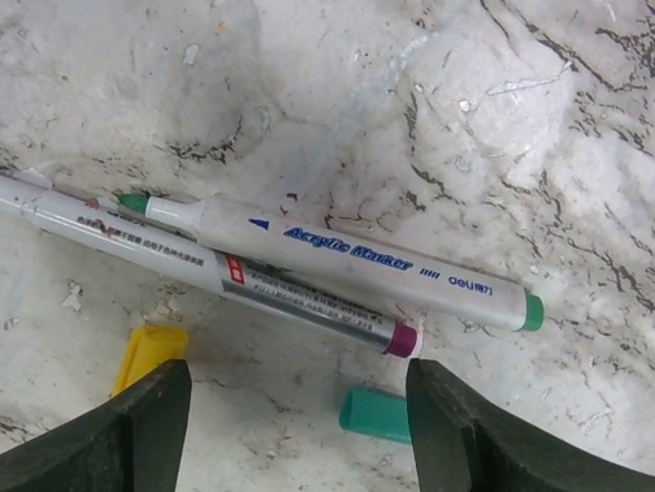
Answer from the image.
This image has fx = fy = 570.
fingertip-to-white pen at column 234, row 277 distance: 3.0 centimeters
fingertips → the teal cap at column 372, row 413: 2.9 centimeters
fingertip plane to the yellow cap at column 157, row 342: 0.7 centimeters
